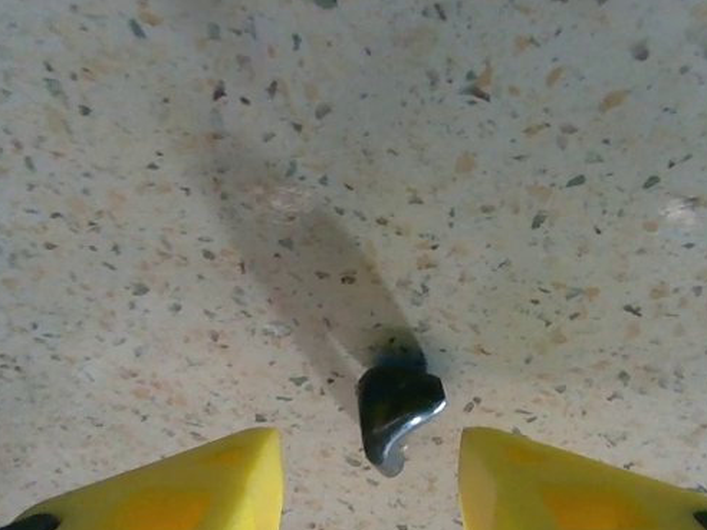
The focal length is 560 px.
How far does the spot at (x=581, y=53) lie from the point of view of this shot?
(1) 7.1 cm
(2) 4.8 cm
1

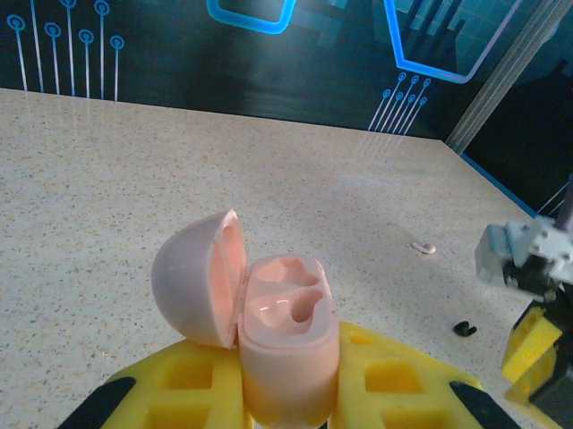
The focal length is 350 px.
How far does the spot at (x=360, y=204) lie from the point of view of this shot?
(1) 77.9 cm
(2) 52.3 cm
2

